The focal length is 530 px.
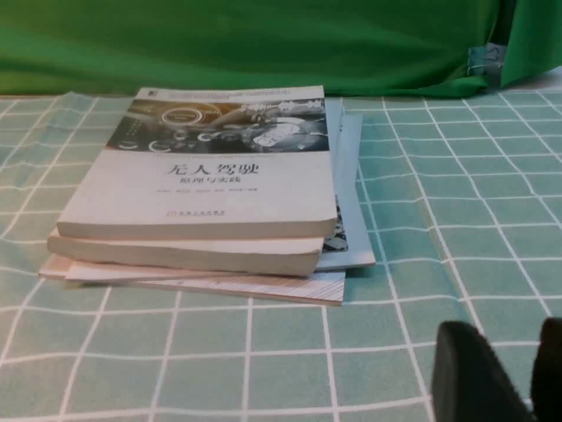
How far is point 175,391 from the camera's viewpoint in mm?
295

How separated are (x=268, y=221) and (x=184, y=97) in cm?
24.5

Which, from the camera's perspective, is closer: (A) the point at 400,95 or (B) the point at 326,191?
(B) the point at 326,191

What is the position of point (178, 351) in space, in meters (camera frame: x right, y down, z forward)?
(-0.060, 0.083, 0.319)

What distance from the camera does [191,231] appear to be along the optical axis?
355 millimetres

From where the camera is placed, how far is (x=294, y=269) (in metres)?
0.35

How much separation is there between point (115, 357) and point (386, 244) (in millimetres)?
198

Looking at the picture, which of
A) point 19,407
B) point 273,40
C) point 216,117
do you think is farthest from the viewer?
point 273,40

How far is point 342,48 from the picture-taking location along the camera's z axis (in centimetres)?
60.4

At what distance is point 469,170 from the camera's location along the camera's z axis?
47.3 centimetres

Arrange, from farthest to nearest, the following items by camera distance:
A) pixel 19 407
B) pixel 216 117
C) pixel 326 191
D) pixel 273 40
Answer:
pixel 273 40 → pixel 216 117 → pixel 326 191 → pixel 19 407

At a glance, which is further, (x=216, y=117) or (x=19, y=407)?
(x=216, y=117)

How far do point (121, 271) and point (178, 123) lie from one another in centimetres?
16.9

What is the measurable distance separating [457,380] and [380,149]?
0.45 m

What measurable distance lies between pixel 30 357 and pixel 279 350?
14.9 cm

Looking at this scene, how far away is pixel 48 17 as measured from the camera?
24.92 inches

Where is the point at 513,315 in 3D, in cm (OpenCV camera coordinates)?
(14.5, 6.5, 32.3)

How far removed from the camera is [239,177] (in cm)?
40.0

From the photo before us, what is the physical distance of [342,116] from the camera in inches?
22.05

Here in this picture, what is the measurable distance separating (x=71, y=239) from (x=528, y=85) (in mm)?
535

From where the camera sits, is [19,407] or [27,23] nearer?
[19,407]

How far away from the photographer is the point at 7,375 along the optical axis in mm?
316

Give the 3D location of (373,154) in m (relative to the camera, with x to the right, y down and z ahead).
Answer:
(0.090, -0.055, 0.513)
